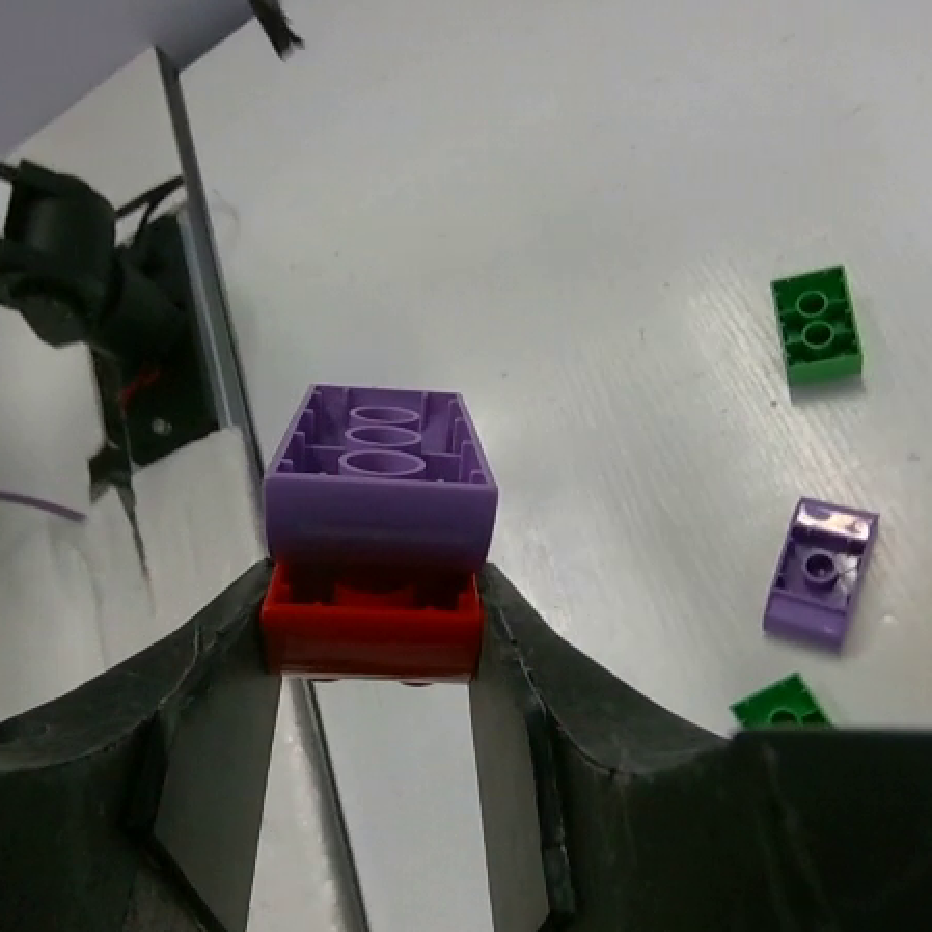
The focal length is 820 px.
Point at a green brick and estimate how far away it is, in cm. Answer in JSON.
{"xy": [814, 306], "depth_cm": 37.8}
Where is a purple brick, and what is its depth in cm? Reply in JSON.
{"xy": [358, 449], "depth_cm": 13.4}
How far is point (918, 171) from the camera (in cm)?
38.7
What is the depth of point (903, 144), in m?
0.39
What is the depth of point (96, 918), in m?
0.06
